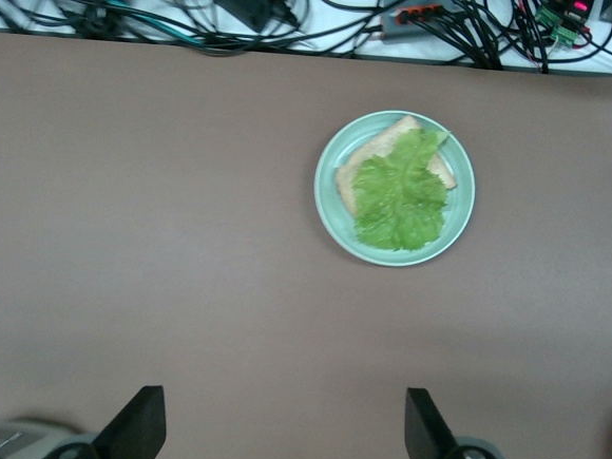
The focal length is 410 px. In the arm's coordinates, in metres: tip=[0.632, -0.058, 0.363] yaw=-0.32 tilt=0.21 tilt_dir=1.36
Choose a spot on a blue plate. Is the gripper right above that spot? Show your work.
Blue plate: at (339, 222)
Spot straight below the gripper: (310, 341)
Offset right in the picture: about 0.040 m
Offset up in the picture: about 0.149 m
Picture right, in the arm's axes = (cos(yaw), sin(yaw)) = (cos(-0.32), sin(-0.32)) = (0.949, -0.315)
Picture up, in the arm's axes = (-sin(yaw), cos(yaw)) = (0.315, 0.949)
Move = offset right * picture right + offset up * picture up = 0.040 * (0.949, -0.315) + 0.149 * (0.315, 0.949) = (0.085, 0.129) m
Target = tip + move = (0.632, -0.058) + (0.085, 0.129) = (0.717, 0.071) m
Length of the move = sqrt(0.085^2 + 0.129^2) = 0.154 m
Lined up (within 0.02 m)? 0.154 >= 0.02, so no
